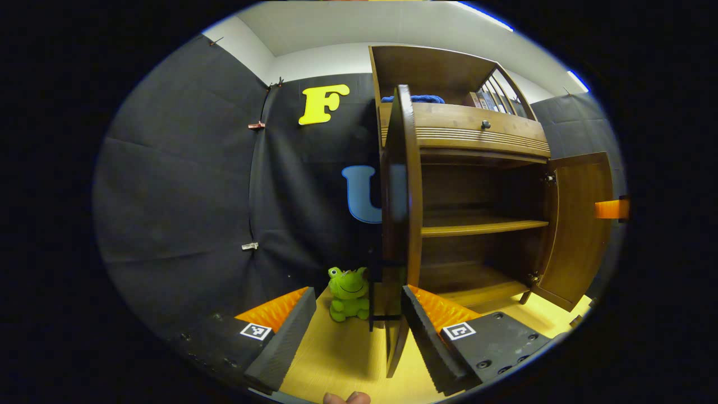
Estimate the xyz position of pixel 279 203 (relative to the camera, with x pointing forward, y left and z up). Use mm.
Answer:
(862, 403, 7)

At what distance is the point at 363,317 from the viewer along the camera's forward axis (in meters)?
0.52

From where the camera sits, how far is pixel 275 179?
850 millimetres

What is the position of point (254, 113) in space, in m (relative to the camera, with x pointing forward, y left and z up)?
(0.748, 0.567, 0.576)

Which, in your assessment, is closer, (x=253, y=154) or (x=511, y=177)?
(x=511, y=177)

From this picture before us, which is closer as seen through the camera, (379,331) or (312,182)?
(379,331)

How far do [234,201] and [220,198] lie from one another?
0.09 meters

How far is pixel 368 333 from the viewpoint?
445mm

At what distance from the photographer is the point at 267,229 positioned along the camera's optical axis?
84.1 cm

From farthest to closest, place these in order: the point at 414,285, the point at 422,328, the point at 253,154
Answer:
the point at 253,154 > the point at 414,285 > the point at 422,328

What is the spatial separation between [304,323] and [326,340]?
0.50 m

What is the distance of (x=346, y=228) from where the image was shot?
86.8cm

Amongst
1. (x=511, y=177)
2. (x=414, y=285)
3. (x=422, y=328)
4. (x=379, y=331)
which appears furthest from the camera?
(x=511, y=177)

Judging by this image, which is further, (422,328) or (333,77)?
(333,77)

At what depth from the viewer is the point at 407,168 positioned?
138 mm

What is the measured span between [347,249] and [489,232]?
26.54 inches

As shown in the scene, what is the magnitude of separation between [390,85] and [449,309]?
1.04m

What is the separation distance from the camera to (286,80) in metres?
0.89

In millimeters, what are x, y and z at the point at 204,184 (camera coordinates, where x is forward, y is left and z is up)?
(503, 595, 92)

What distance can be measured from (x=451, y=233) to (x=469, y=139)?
266mm

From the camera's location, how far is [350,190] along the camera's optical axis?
85.4cm

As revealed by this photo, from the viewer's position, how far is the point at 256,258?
2.605ft

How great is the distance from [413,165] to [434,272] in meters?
0.71
